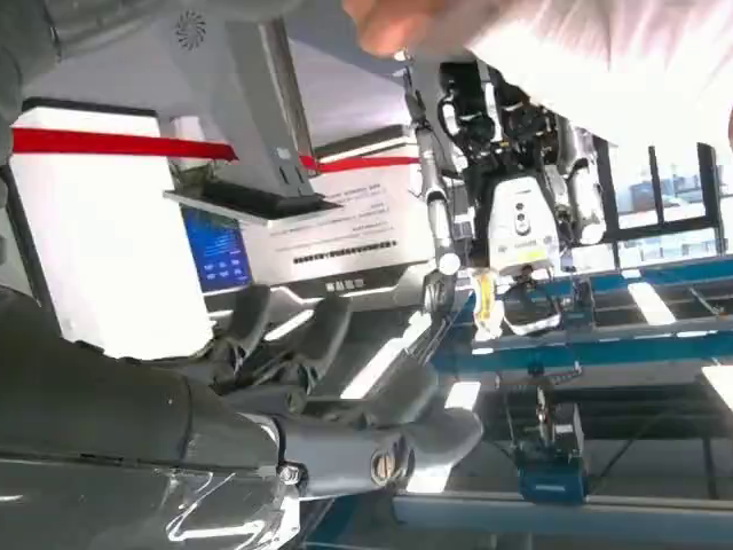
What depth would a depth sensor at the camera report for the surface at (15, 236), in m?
In camera coordinates, the surface at (15, 236) has a depth of 3.19m.
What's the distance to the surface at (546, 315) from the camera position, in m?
The camera's distance to the surface at (546, 315) comes out to 2.10m.
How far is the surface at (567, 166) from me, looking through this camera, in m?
Measured from the camera, the surface at (567, 166) is 2.10m away.
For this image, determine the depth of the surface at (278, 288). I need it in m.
The z-distance from the camera to the surface at (278, 288) is 7.53m.
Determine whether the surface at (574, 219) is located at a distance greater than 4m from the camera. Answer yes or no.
no
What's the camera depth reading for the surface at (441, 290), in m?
The surface at (441, 290) is at a depth of 5.29m.
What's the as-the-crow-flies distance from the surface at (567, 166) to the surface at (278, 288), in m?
The distance of the surface at (567, 166) from the surface at (278, 288) is about 5.88m.
